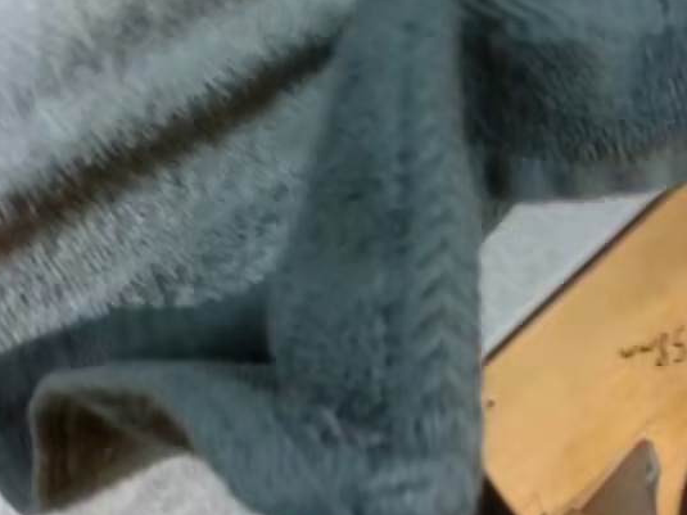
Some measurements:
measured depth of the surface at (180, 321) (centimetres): 20.0
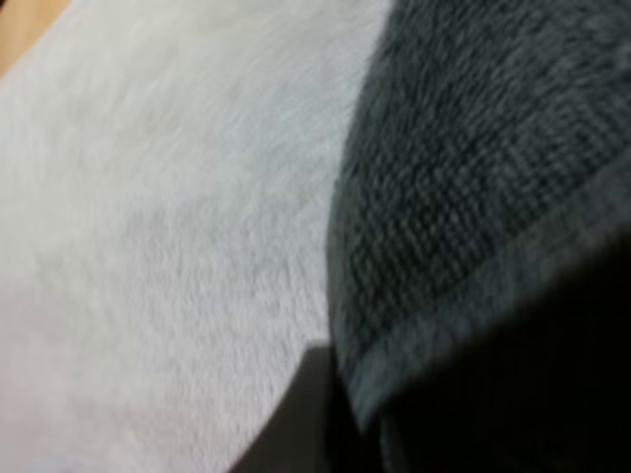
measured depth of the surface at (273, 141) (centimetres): 23.2
